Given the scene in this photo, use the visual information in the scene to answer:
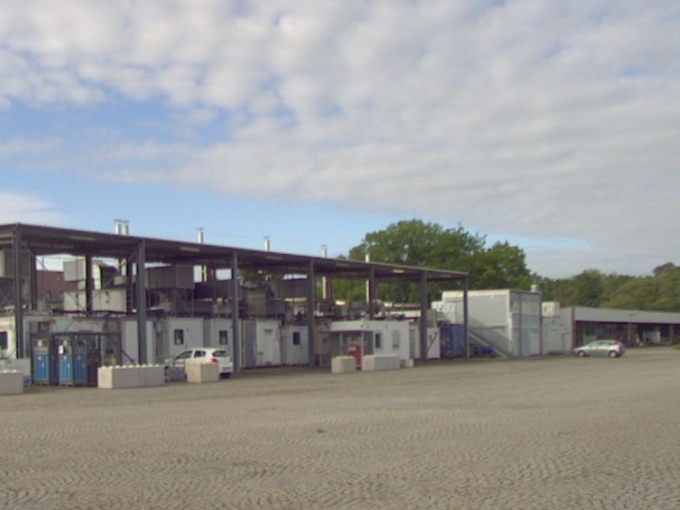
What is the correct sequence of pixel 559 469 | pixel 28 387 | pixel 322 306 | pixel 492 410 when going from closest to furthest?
pixel 559 469
pixel 492 410
pixel 28 387
pixel 322 306

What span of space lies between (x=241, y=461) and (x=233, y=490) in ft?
6.18

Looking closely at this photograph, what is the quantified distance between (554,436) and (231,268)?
1515 inches

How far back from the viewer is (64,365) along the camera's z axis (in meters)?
37.0

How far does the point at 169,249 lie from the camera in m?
49.9

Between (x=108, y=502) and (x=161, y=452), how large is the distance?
13.0 feet

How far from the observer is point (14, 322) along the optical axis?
126 feet

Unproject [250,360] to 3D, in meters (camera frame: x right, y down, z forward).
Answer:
(-5.40, 6.13, 55.41)

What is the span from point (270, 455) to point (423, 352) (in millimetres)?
59072

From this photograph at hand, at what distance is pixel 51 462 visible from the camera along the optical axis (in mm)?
12516

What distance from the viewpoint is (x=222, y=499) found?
9.55 meters

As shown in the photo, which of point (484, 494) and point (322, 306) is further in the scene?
point (322, 306)

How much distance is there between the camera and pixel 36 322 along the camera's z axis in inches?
1530

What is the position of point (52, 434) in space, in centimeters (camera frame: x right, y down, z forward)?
(-516, 312, 1589)

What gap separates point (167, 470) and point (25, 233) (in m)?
29.5

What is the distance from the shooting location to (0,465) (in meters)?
12.3

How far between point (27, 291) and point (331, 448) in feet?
106

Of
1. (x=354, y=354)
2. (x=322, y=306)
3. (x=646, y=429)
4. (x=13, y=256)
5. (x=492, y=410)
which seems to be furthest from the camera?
(x=322, y=306)

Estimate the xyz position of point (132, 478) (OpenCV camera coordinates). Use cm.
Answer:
(-256, 267, 1100)

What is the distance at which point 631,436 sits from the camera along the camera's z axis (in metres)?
14.2

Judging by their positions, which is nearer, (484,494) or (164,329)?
(484,494)

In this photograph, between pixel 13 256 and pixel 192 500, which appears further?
pixel 13 256

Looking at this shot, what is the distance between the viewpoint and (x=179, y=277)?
50266 mm
